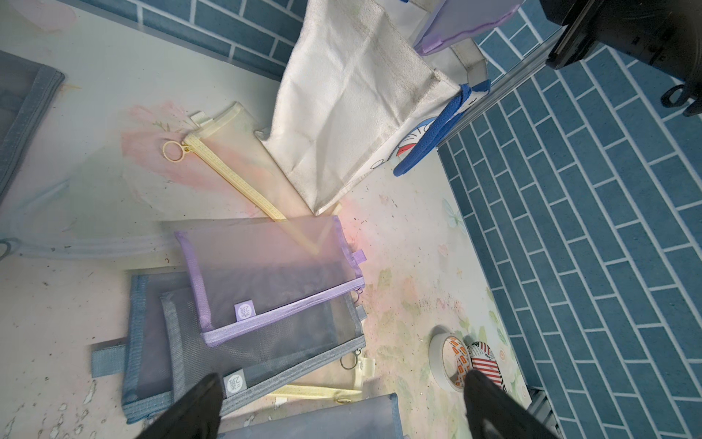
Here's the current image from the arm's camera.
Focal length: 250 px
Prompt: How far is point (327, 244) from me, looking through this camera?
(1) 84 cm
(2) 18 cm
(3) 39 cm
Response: 3

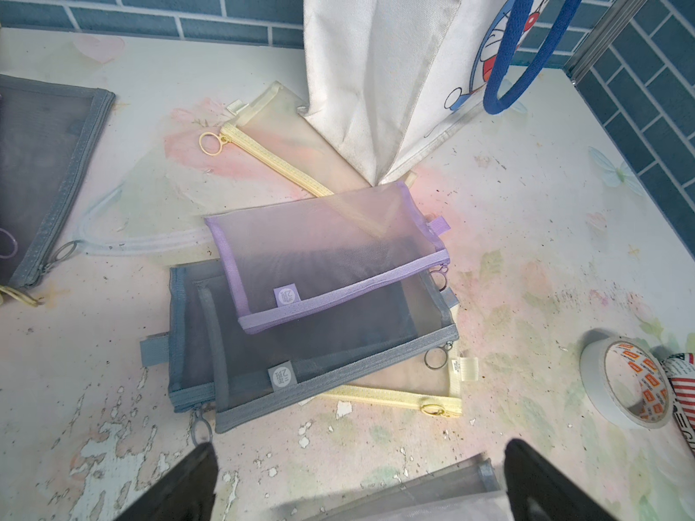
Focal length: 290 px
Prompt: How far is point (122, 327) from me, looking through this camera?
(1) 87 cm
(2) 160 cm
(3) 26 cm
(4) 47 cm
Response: 3

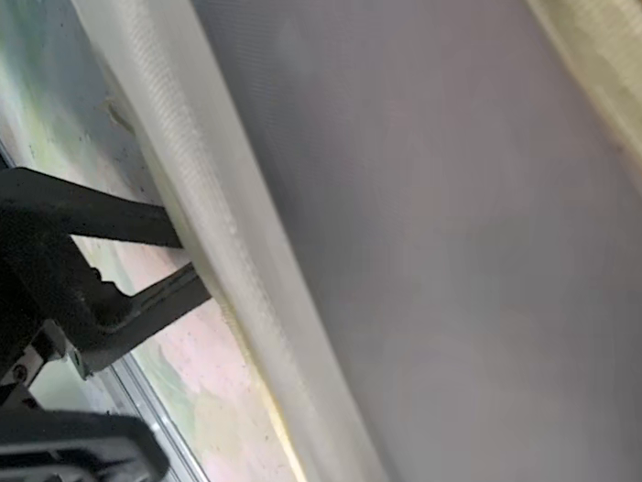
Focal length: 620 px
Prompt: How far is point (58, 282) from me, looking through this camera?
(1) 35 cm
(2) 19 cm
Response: 2

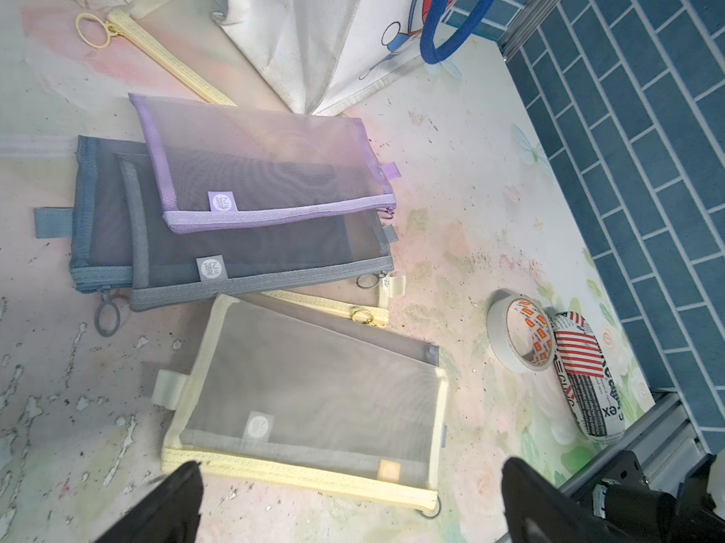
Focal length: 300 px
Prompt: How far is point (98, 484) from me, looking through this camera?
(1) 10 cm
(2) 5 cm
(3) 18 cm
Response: 3

